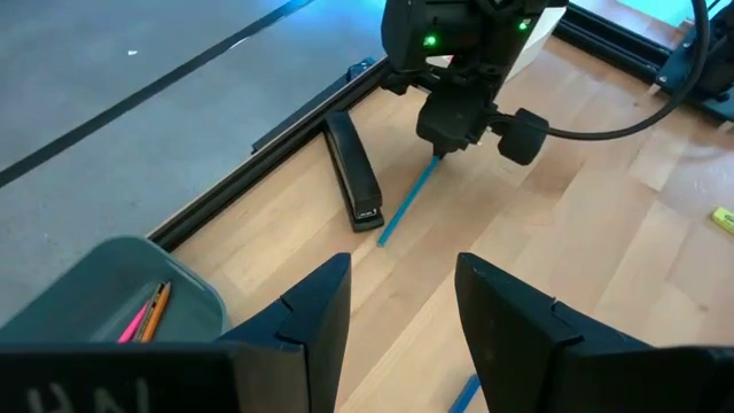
What's the along-axis gap between the gripper tips and the pink-red pencil located at <139, 318>? (in mm)
Answer:
204
need to line the fingers up with the blue-grey bin located at <103, 286>, which way, left or right?
Answer:
left
I'm trying to aim at the pink-red pencil located at <139, 318> — tell me the sideways and up/down shift. (in mm) Use signs: + is right and down.
Answer:
(-237, +166)
Forward distance along the gripper's axis, fingertips to the blue-grey bin located at <103, 286>? (in mm)
Answer:
197
